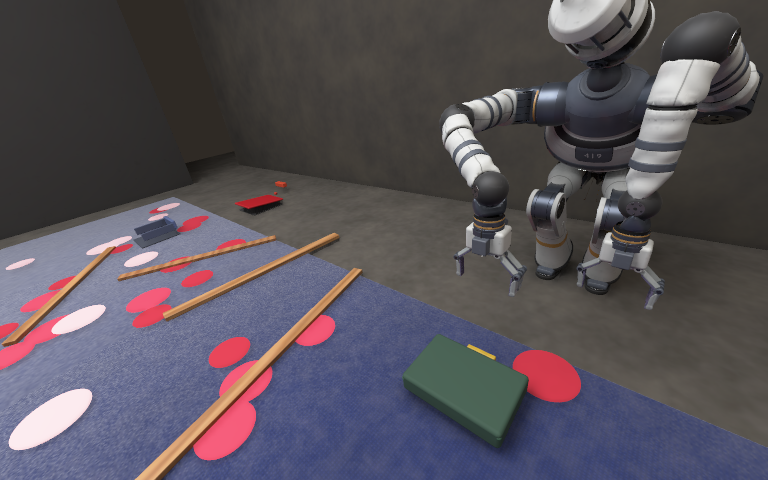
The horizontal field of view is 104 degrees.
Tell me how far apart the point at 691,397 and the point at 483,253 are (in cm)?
64.6

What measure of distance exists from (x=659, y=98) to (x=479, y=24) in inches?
50.36

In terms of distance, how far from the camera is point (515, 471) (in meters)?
0.629

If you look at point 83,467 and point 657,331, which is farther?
point 657,331

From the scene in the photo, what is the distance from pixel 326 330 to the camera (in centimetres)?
104.8

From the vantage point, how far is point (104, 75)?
2574mm

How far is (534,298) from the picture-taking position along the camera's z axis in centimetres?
109.5

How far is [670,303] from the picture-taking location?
100.0 cm

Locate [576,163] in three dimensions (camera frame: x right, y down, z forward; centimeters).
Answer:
(60.1, -23.9, 94.8)

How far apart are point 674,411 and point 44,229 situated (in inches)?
152.59

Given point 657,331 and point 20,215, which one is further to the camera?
point 20,215

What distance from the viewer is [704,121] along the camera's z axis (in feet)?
2.262

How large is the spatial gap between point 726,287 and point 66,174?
13.672 feet

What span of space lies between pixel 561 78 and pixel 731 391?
49.97 inches

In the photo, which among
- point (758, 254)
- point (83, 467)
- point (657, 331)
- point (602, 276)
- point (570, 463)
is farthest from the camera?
point (758, 254)

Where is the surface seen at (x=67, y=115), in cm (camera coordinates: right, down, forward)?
(-257.2, -101.2, 246.7)

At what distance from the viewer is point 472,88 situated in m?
1.641

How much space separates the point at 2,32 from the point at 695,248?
4.344m

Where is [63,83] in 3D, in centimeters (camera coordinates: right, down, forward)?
(-254.7, -124.4, 241.2)

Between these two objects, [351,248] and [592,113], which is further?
[351,248]

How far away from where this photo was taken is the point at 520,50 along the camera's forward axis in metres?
1.428

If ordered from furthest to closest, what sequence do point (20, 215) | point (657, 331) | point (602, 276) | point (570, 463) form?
point (20, 215)
point (602, 276)
point (657, 331)
point (570, 463)

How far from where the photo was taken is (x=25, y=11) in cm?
219.9
